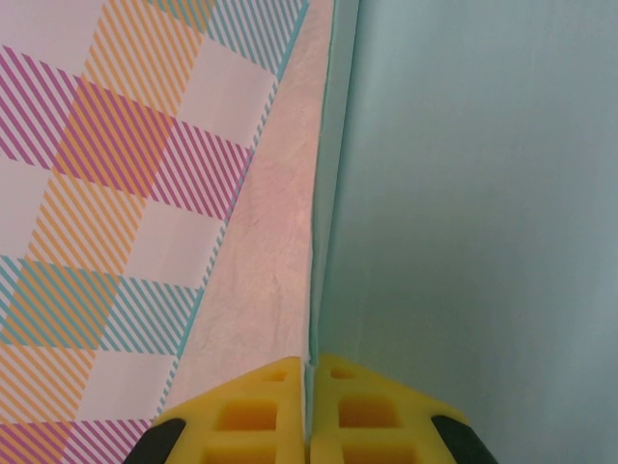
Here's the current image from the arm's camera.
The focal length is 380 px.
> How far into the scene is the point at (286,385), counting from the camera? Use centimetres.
7.5 cm
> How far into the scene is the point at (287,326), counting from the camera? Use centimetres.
28.4 cm
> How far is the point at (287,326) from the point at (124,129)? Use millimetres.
247 mm
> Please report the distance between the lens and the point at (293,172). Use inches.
13.0 in
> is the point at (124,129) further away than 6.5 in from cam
Yes
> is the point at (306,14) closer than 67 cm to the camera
Yes
